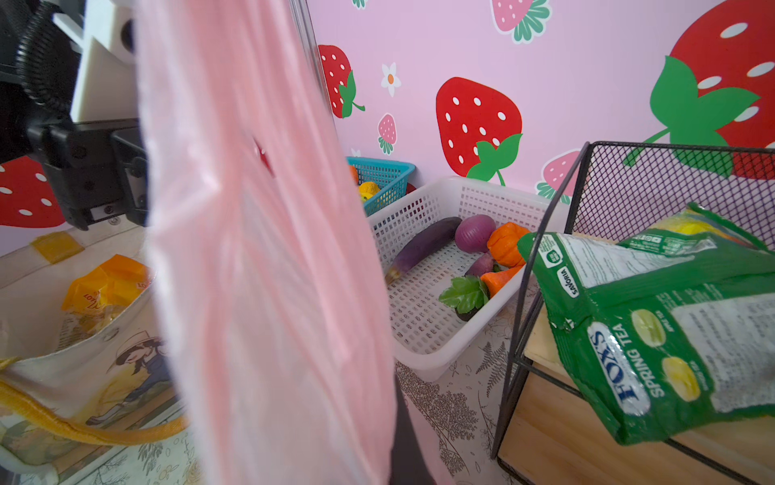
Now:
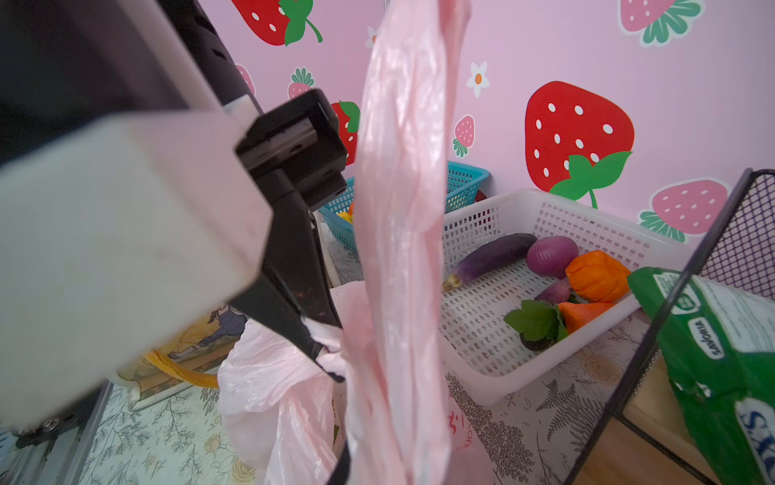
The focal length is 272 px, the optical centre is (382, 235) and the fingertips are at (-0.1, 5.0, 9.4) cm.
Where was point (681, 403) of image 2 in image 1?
[556, 337]
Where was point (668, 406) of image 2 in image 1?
[550, 343]
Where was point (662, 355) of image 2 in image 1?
[544, 303]
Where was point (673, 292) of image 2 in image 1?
[545, 250]
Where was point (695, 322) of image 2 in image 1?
[561, 271]
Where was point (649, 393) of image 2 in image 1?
[538, 336]
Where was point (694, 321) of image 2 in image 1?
[560, 271]
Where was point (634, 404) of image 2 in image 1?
[527, 348]
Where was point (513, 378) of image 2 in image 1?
[448, 349]
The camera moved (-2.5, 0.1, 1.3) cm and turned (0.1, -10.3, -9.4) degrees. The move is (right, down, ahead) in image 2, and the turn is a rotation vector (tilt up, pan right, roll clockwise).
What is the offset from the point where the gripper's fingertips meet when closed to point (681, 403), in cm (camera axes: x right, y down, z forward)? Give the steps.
In image 1: (556, 337)
Lens distortion: small
Without the rotation = (556, 337) rotated by (-0.1, 10.3, 9.4) degrees = (611, 387)
Parallax in x = 611 - 681 = -70 px
Pixels from centre = 611 - 382 = 229 px
Depth = (focal length * move right - pixels from centre * move ahead) / parallax = (272 * (-2.5) - 229 * 1.3) / (-70) = (-680 - 297.7) / (-70) = -977.7 / (-70) = 14.0 cm
Right of the camera: about 15.5 cm
Down from the camera: about 8.1 cm
Offset = (right, down, depth) - fingertips = (15.5, 8.1, 14.0) - (-0.1, 5.0, 9.4) = (15.6, 3.1, 4.6) cm
Is that point where the fingertips would close? no
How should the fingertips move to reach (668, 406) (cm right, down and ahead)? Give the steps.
In image 1: (550, 343)
Lens distortion: small
Without the rotation = (550, 343) rotated by (-0.1, 10.3, 9.4) degrees = (603, 392)
Parallax in x = 603 - 668 = -65 px
Pixels from centre = 603 - 382 = 221 px
Depth = (focal length * move right - pixels from centre * move ahead) / parallax = (272 * (-2.5) - 221 * 1.3) / (-65) = (-680 - 287.3) / (-65) = -967.3 / (-65) = 14.9 cm
Right of the camera: about 15.7 cm
Down from the camera: about 8.8 cm
Offset = (right, down, depth) - fingertips = (15.7, 8.8, 14.9) - (-0.1, 5.0, 9.4) = (15.8, 3.8, 5.5) cm
Is that point where the fingertips would close? no
